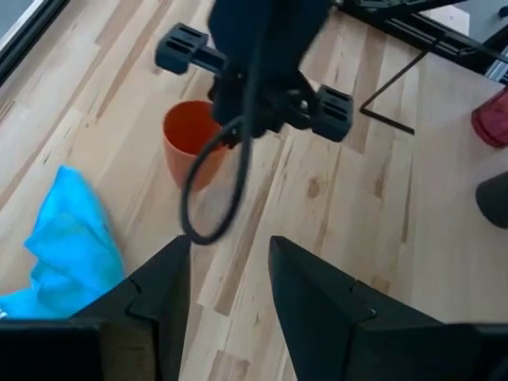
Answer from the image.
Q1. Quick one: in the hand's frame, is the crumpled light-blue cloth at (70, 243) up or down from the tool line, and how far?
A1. 12.7 cm down

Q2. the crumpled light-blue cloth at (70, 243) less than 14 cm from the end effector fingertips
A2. no

